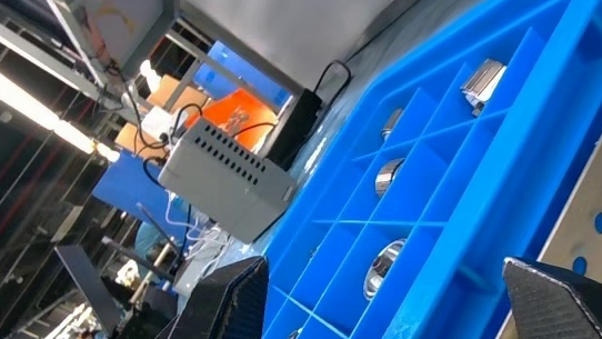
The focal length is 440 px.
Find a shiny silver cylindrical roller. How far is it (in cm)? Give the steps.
Pixel: (388, 173)
Endpoints: (376, 193), (395, 159)
Size in the image = √((395 - 376)² + (193 - 159)²) = 39 px
Physical size ≈ 2.3 cm
Depth = focal length · physical size / size in the image = 440 · 2.3 / 39 = 25.9 cm
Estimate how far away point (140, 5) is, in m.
0.886
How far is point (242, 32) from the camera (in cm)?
112.2
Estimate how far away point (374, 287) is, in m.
0.213
